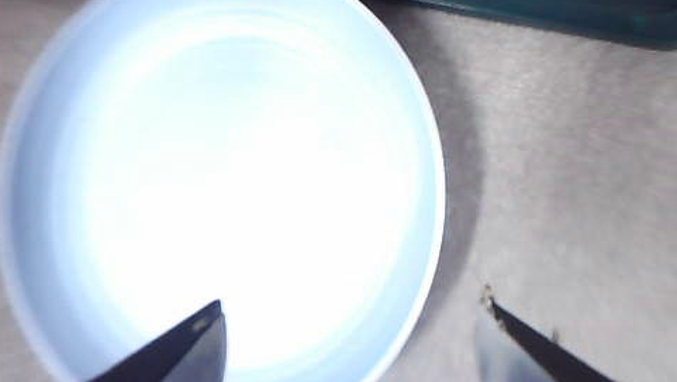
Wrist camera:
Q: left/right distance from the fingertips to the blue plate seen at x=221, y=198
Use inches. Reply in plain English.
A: Roughly 2.3 inches to the left for the blue plate seen at x=221, y=198.
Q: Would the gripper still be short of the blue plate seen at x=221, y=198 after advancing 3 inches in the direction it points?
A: yes
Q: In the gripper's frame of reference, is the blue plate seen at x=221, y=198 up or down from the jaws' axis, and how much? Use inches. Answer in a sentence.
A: The up/down move of the end effector in its own frame that lines it up with the blue plate seen at x=221, y=198 is 1.3 inches down.
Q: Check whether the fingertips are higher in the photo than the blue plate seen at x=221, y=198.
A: No.
